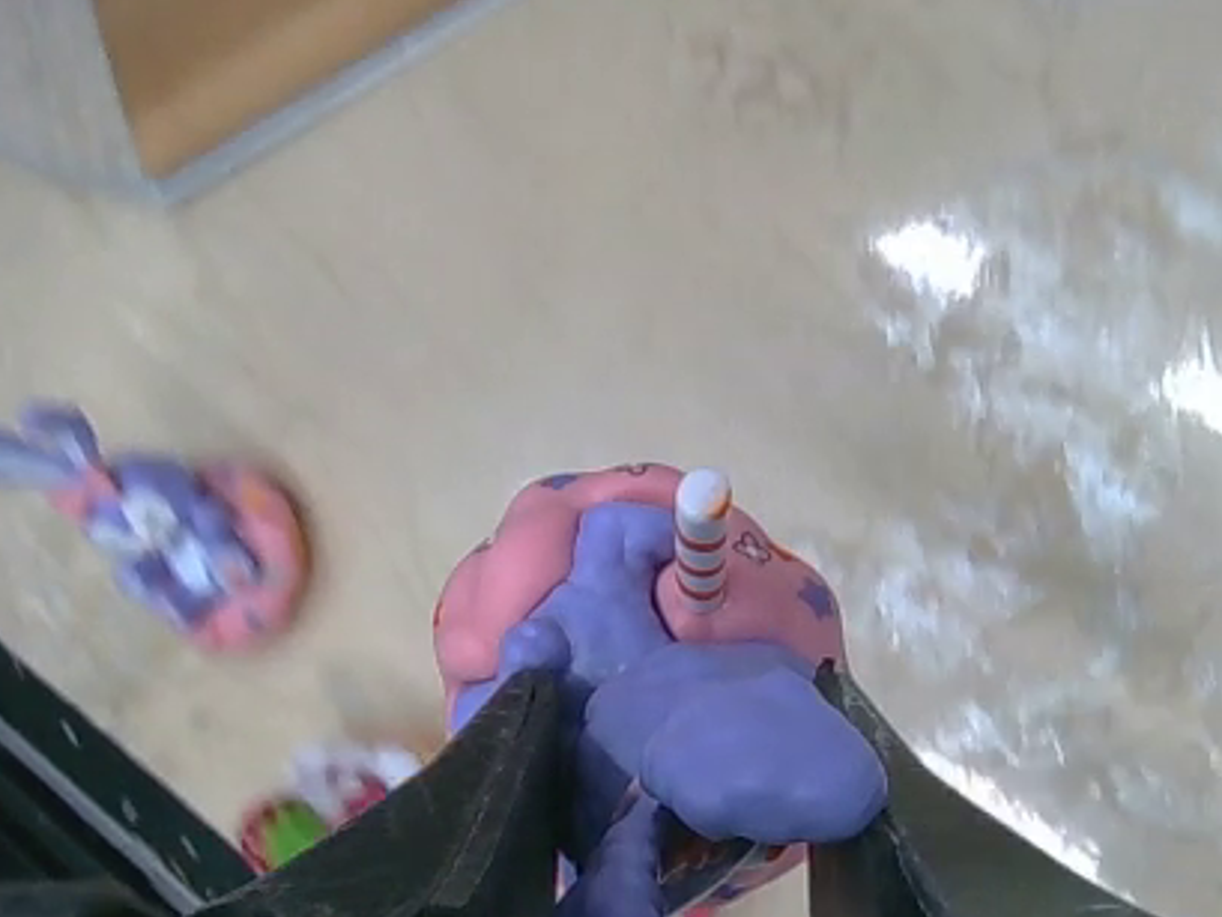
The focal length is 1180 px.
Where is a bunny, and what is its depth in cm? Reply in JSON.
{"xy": [204, 545], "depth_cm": 36.0}
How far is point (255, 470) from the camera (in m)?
0.389
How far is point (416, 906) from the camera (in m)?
0.076
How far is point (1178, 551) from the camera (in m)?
0.287
